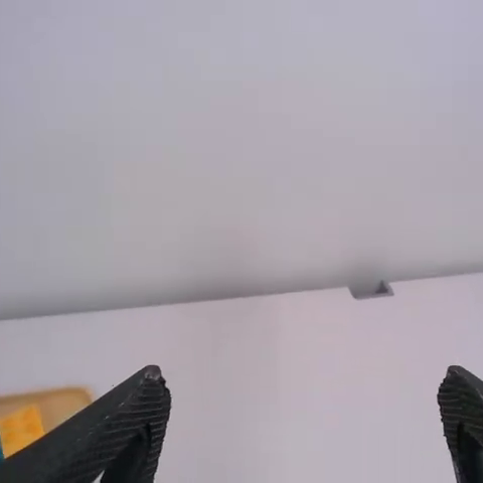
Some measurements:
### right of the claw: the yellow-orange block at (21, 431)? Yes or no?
No.

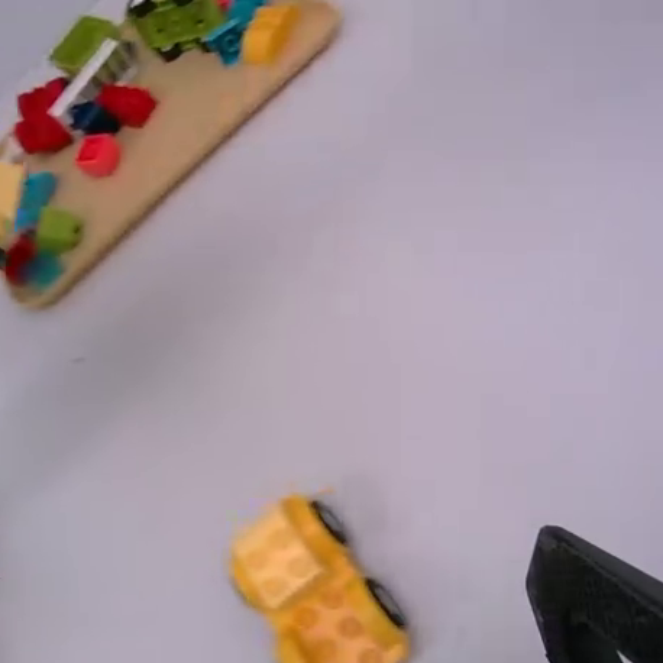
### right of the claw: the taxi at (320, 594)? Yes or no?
Yes.

